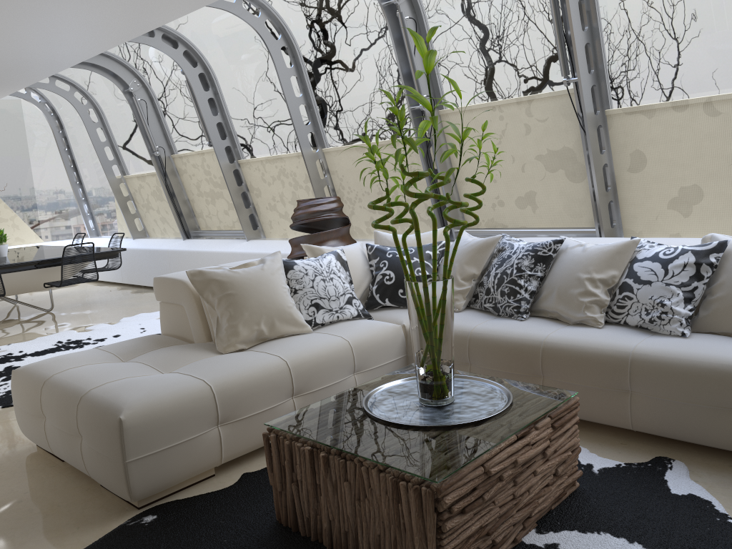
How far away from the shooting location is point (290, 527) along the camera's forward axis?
8.27ft

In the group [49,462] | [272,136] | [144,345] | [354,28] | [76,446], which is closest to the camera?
[76,446]

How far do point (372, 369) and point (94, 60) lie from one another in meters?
6.39

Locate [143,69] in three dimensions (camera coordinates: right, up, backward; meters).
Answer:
(-2.89, 2.66, -8.23)

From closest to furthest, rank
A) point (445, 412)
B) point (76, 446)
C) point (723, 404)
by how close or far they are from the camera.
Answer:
point (445, 412) → point (723, 404) → point (76, 446)

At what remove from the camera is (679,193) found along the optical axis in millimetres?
4571

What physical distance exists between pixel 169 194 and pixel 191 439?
6.62m

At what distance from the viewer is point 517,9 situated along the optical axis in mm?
4815

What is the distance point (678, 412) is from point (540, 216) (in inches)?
109

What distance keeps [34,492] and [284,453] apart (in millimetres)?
1421

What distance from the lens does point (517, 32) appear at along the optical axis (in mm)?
4898

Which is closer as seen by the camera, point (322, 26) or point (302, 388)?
point (302, 388)

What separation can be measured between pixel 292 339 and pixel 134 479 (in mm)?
1212

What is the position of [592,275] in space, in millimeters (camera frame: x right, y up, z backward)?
(1239, -6, -3461)

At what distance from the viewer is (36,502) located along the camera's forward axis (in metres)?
2.92

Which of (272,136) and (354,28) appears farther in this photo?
(272,136)

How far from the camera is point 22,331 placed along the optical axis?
7.05 m

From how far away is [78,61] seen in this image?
6.97 meters

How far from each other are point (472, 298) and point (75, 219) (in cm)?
952

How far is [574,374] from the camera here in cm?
319

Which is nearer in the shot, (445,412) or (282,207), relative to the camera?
(445,412)

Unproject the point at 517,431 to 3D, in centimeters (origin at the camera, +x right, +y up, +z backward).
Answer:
(55, -56, -227)

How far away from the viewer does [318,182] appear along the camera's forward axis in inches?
268
